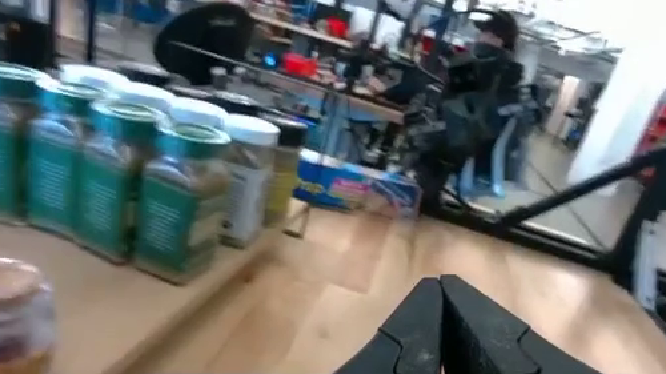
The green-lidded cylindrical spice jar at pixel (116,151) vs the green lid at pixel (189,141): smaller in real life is the green lid.
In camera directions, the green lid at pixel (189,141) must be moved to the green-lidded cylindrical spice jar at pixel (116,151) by 5.0 centimetres to the left, 0.6 centimetres down and 0.1 centimetres forward.
